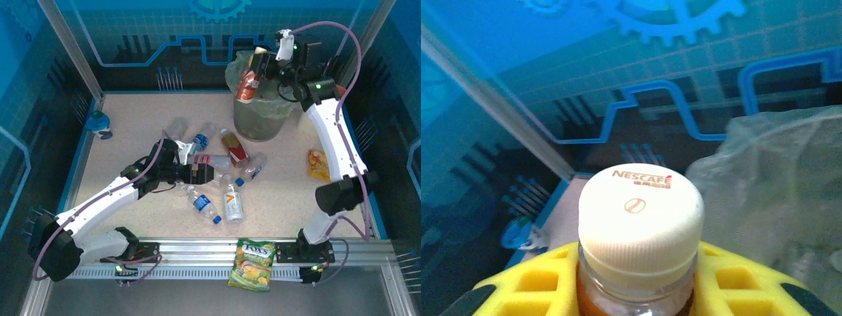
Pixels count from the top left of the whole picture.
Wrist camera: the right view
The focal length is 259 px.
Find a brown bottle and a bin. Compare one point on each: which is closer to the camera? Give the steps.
Brown bottle: pixel (640, 220), depth ≈ 6.1 cm
Bin: pixel (780, 178), depth ≈ 30.1 cm
Depths: 6.1 < 30.1
Answer: brown bottle
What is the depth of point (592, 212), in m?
0.064
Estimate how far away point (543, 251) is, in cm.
73.0
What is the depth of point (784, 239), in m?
0.382
